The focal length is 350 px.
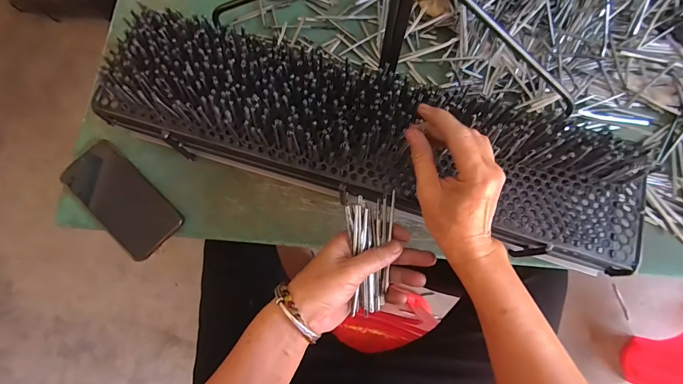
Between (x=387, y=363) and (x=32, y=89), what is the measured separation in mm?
1634

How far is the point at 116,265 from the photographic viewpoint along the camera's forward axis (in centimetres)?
104.5

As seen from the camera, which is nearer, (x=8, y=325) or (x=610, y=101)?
(x=610, y=101)

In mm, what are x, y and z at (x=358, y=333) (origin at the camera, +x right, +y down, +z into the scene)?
(26, 220, 538)

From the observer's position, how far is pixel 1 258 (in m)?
1.086

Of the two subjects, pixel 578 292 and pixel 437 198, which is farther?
pixel 578 292

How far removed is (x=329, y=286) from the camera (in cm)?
30.3

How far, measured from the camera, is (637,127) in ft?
1.557

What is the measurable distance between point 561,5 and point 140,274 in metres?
1.212

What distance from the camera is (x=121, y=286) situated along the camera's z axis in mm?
1054

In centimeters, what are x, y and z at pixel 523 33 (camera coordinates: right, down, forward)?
(26.3, -22.9, 49.8)

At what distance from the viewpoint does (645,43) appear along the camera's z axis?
49.5cm

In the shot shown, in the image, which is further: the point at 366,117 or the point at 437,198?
the point at 366,117

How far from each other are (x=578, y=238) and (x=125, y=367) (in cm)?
115.3

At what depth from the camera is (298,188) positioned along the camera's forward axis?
45.8 centimetres

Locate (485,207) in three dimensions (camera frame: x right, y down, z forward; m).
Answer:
(0.116, 0.012, 0.279)

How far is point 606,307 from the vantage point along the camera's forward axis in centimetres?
101.0

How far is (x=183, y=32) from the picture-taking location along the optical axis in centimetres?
38.0

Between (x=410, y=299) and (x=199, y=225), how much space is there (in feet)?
2.018

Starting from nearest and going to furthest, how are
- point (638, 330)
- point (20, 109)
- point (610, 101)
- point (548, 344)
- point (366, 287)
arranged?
point (548, 344) < point (366, 287) < point (610, 101) < point (638, 330) < point (20, 109)

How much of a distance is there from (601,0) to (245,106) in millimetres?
506

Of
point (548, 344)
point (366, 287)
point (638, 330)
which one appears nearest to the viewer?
point (548, 344)

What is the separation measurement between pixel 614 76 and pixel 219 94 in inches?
21.16
